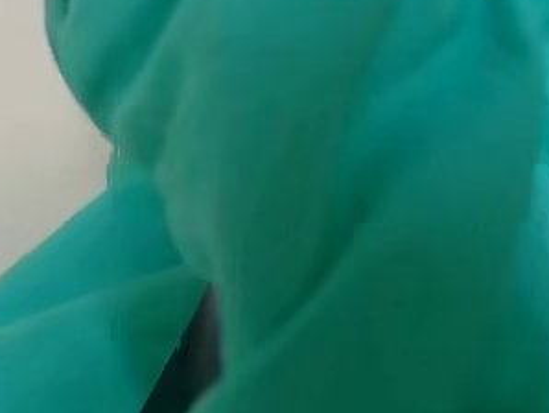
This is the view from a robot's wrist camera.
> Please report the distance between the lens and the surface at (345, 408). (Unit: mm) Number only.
83
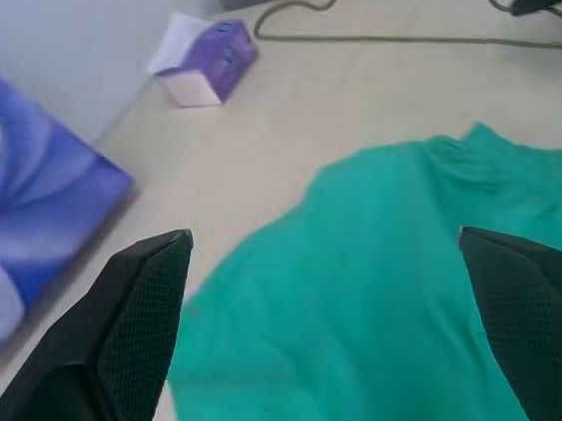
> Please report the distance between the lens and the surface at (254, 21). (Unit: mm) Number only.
664
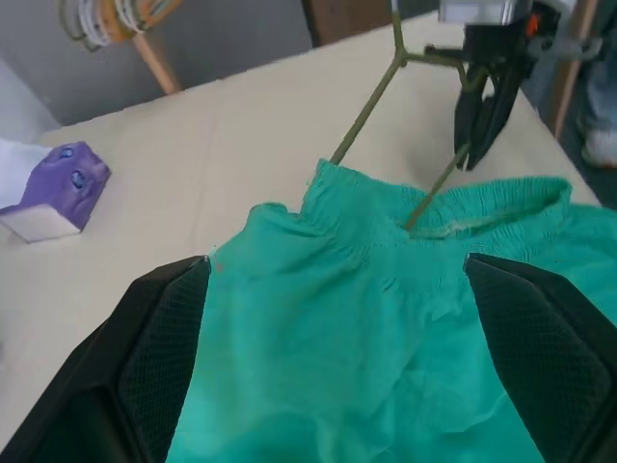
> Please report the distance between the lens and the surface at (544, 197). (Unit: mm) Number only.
278
